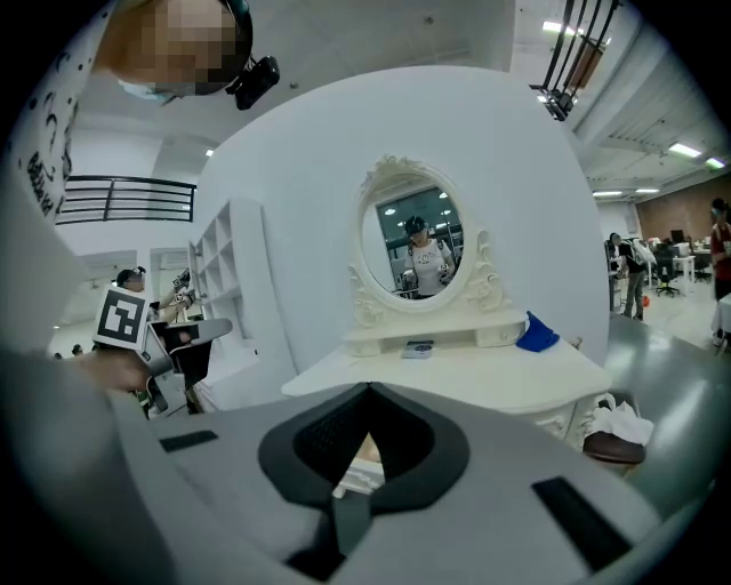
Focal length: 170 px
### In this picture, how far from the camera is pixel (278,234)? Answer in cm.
107.3 centimeters

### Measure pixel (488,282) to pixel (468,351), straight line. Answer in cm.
27.1 centimeters

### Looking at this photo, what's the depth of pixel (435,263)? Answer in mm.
696 millimeters

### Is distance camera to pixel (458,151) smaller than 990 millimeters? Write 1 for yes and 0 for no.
1

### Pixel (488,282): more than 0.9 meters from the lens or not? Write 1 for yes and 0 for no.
0

